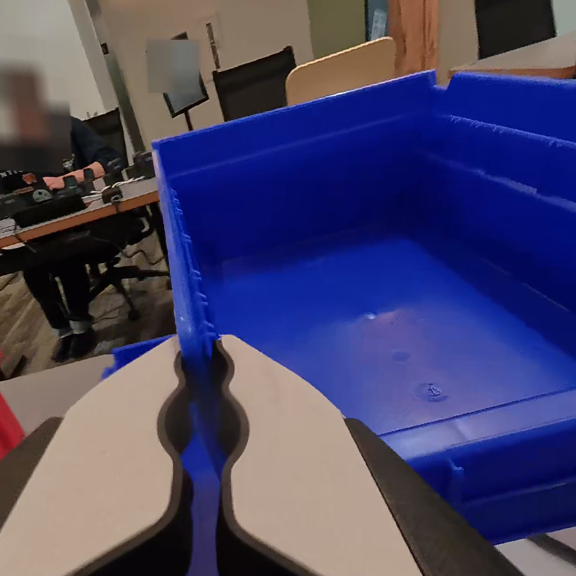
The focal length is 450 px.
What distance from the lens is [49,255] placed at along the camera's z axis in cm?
154.6

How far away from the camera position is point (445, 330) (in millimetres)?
270

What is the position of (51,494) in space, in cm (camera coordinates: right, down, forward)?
(-3.9, 3.4, 6.4)

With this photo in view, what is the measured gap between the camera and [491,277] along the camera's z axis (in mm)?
308

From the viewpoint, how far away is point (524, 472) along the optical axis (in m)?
0.136

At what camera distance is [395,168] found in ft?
1.275

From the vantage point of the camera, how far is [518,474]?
136 mm

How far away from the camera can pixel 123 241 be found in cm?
155.7

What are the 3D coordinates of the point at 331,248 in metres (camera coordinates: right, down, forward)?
(0.029, -0.025, 0.375)

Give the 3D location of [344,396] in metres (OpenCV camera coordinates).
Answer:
(0.027, 0.058, 0.233)

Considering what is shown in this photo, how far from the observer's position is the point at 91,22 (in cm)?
445.5

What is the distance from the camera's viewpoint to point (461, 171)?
338mm
